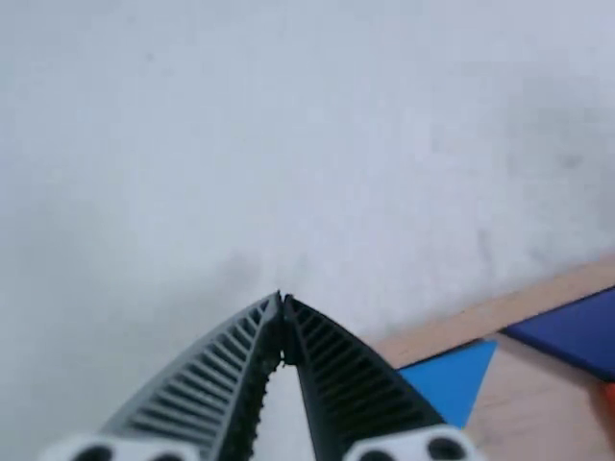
Which is closer to where the photo was taken from, the light blue triangle located at (x=453, y=379) or pixel (x=107, y=139)?
[a] the light blue triangle located at (x=453, y=379)
[b] pixel (x=107, y=139)
a
Need depth of pixel (x=174, y=336) from the camera.
[a] 7 cm
[b] 16 cm
b
What is the distance between the camera and pixel (x=399, y=188)?
[a] 33 cm
[b] 17 cm
[c] 8 cm
[d] 4 cm
b
Pick the farther one: pixel (x=345, y=359) or pixel (x=538, y=230).
[a] pixel (x=538, y=230)
[b] pixel (x=345, y=359)
a
Report the point-to-point distance between the light blue triangle located at (x=453, y=379) and pixel (x=561, y=234).
[a] 13 cm
[b] 7 cm
b
Tell me the distance from the viewpoint to pixel (x=561, y=234).
[a] 26 cm
[b] 16 cm
b
